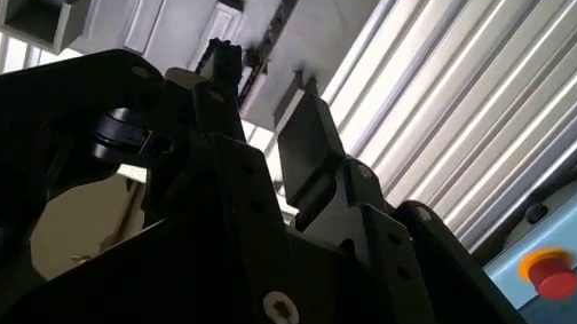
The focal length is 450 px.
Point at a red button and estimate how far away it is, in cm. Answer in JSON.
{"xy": [554, 281], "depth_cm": 31.1}
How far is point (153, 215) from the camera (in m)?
0.099
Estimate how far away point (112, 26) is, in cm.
28.5
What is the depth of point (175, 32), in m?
0.285
